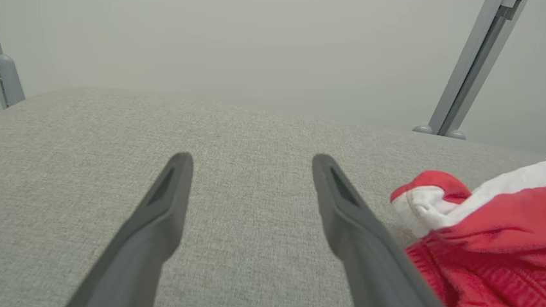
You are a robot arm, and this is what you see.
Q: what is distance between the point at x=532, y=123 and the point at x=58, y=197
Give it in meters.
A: 0.814 meters
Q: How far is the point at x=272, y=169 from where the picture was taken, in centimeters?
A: 27.1 centimeters
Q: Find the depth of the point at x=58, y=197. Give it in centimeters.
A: 21.7 centimeters
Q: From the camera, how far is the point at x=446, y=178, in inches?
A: 7.1 inches
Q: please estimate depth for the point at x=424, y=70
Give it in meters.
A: 0.613 meters
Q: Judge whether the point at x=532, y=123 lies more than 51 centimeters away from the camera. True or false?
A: True
